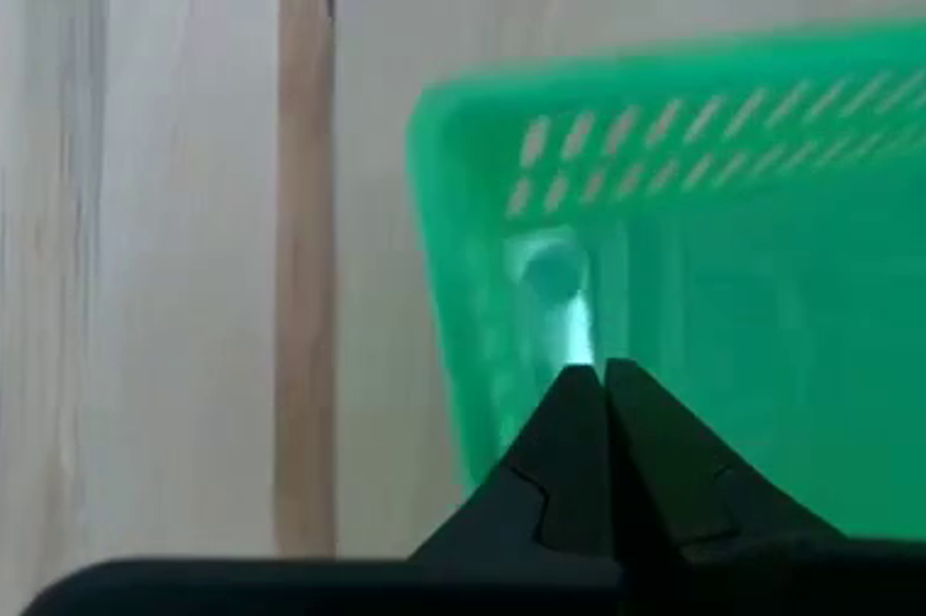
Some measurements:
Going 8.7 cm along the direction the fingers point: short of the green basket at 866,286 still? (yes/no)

no

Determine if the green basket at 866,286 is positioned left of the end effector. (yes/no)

no

